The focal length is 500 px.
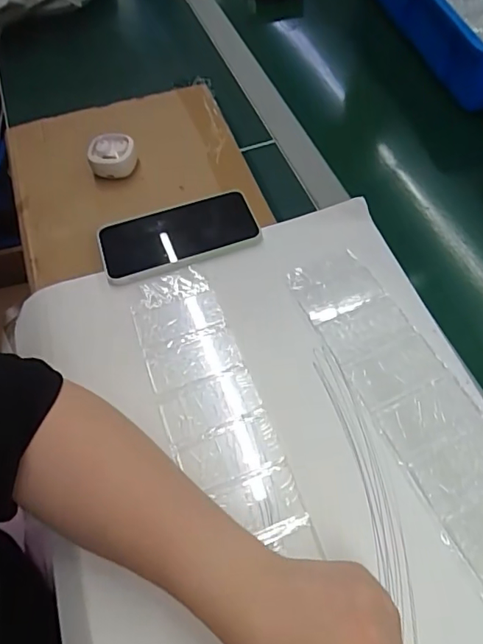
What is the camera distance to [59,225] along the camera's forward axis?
57.1 cm

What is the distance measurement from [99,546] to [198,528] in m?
0.067

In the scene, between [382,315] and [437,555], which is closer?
[437,555]

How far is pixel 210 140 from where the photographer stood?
61.9cm

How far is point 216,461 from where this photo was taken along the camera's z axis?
0.410 m

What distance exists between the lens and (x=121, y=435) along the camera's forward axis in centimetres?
35.2

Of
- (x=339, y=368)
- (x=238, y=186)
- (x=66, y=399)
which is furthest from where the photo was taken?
(x=238, y=186)

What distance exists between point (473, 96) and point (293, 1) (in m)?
0.488

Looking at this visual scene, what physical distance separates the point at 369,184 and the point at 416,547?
1.376m

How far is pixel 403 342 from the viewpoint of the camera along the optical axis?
44.8 centimetres

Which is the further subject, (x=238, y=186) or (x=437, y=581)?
(x=238, y=186)

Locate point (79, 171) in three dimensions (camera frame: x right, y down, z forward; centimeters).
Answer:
(-19.0, -17.8, 60.2)

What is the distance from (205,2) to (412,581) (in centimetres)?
106.8

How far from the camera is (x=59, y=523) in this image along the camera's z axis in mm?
347

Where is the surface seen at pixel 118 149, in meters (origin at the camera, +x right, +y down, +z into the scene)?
(-0.142, -0.201, 0.587)

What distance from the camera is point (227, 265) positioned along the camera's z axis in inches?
19.67

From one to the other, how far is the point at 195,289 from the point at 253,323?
0.225ft

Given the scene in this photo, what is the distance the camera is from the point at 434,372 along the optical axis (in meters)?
0.431

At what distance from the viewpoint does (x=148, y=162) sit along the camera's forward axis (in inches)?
23.64

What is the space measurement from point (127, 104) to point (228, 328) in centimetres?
36.9

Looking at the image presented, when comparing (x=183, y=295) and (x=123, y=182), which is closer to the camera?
(x=183, y=295)

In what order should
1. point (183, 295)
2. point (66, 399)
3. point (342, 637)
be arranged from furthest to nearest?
point (183, 295) → point (66, 399) → point (342, 637)

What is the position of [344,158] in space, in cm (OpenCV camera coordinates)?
(33.5, -52.8, 158.1)
